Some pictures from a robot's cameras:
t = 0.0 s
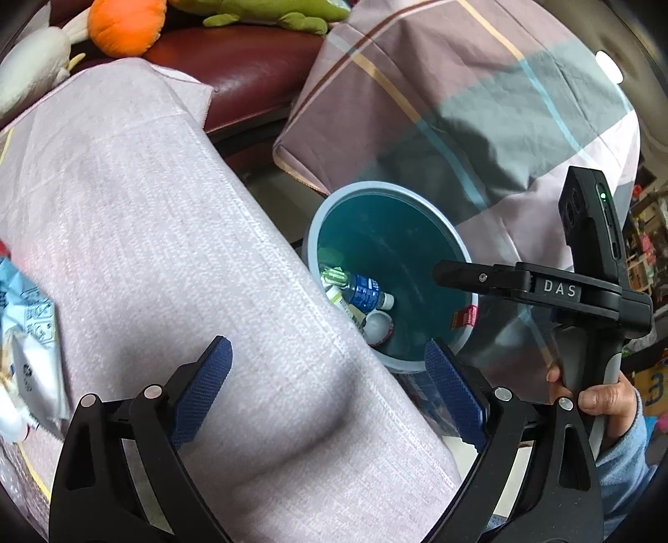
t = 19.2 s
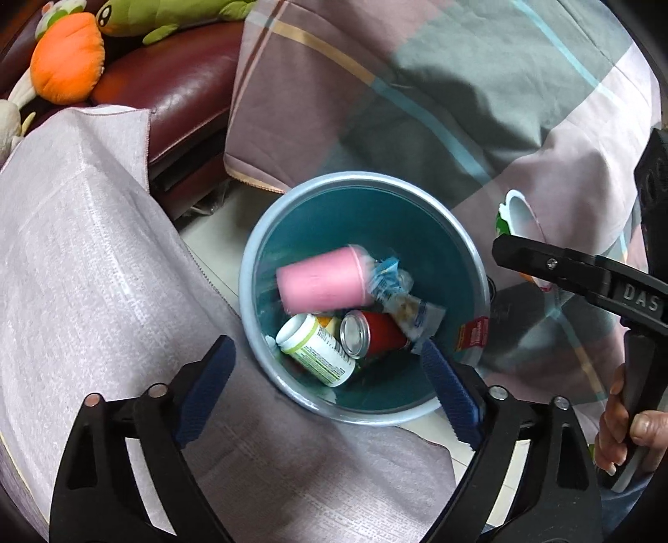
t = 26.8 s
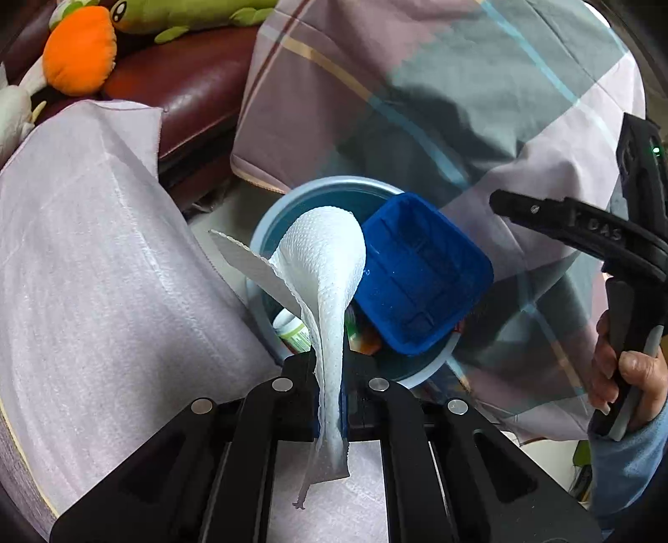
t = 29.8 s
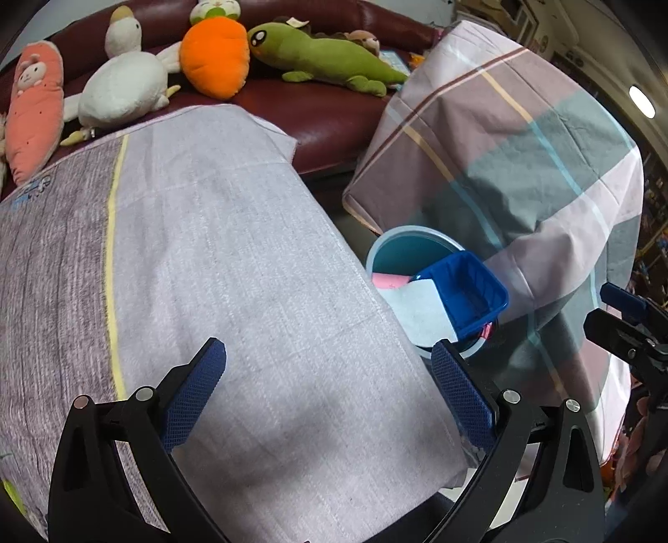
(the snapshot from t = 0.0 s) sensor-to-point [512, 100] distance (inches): 8
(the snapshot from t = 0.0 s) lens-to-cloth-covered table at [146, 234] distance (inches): 5
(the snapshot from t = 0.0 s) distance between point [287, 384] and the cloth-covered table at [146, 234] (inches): 5
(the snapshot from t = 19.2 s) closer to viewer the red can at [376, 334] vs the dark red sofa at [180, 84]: red can
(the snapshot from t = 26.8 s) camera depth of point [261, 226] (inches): 9
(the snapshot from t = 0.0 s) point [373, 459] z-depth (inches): 5
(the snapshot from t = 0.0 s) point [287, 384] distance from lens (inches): 5
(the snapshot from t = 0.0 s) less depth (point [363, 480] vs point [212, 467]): point [212, 467]
